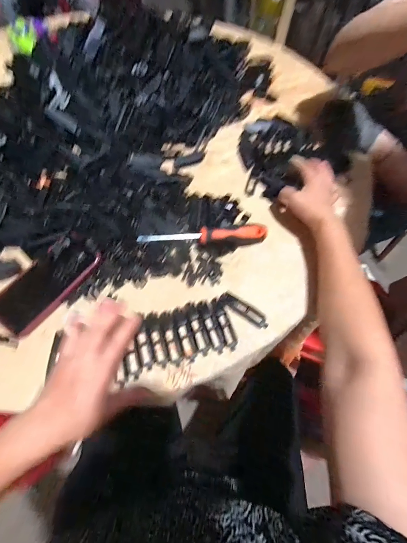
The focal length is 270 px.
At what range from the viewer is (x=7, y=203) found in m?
0.444

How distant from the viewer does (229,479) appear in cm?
41.8

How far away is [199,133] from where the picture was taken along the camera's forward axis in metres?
0.556

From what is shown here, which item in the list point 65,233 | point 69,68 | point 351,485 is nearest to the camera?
point 351,485

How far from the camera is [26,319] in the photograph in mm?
371

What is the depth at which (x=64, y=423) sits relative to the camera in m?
0.258

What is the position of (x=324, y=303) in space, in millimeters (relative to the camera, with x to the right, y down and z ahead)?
(163, 43, 361)

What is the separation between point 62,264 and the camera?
1.316ft

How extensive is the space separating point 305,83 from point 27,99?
0.630 metres

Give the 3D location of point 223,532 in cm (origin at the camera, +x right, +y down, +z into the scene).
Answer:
(1.8, 23.6, 24.0)

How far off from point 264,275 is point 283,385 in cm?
27.6

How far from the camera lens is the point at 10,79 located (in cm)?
55.3

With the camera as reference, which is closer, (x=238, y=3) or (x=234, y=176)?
(x=234, y=176)

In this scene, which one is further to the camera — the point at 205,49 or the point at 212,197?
the point at 205,49

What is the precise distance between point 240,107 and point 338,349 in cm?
55.1

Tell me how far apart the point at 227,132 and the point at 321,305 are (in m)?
0.422

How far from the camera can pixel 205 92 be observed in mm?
574

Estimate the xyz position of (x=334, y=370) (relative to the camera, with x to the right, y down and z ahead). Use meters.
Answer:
(0.151, 0.114, 0.308)

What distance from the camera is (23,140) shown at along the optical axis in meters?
0.521

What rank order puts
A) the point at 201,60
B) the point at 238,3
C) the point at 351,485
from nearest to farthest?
1. the point at 351,485
2. the point at 201,60
3. the point at 238,3

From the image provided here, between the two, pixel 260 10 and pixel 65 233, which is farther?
pixel 260 10

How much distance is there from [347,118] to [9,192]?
2.153 feet

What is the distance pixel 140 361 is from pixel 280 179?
1.345 ft
